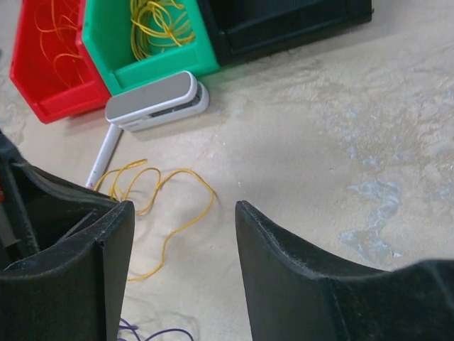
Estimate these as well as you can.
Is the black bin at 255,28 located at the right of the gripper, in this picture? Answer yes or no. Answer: yes
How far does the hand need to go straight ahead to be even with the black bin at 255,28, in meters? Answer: 0.166 meters
